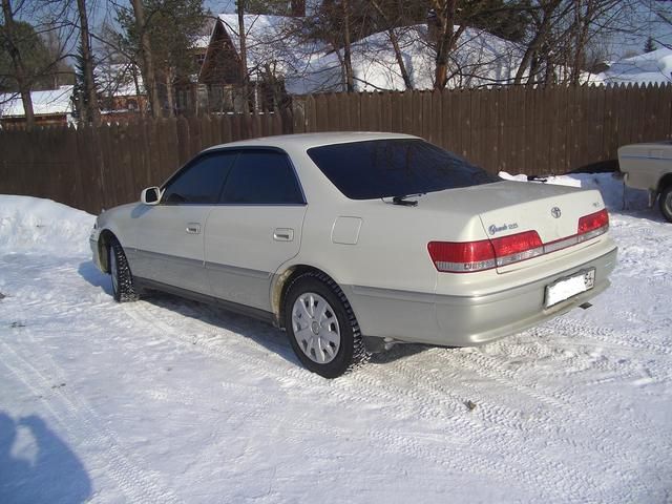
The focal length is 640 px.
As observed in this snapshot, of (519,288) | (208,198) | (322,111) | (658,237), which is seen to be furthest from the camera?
(322,111)

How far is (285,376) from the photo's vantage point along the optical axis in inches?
169

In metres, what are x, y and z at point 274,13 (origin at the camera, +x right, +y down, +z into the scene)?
(-1.76, -6.85, 18.30)

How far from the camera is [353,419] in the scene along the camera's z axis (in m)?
3.63

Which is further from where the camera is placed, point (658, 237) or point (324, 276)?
point (658, 237)

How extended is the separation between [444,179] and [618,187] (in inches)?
330

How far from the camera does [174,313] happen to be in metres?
5.93

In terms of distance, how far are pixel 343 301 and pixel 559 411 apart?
1.39m

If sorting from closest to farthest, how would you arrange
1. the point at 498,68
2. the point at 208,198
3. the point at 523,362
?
the point at 523,362 < the point at 208,198 < the point at 498,68

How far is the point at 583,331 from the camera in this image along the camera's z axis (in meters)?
4.84

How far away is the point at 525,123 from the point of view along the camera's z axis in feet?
40.1

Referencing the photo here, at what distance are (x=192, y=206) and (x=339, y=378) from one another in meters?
1.98

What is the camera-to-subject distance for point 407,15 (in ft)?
46.7

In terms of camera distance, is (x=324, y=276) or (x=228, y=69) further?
(x=228, y=69)

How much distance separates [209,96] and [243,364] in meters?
19.0

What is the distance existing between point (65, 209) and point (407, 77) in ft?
29.3

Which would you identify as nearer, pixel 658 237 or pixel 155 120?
pixel 658 237

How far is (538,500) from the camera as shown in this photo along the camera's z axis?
2805mm

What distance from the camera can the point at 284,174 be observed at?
4484 mm

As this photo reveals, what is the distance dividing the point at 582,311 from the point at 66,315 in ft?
15.2

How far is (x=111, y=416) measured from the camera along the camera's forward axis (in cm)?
380

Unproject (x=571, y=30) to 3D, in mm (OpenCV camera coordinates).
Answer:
(5461, -5120, 14773)

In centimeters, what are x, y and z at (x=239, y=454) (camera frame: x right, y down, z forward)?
(-50, 105, 331)
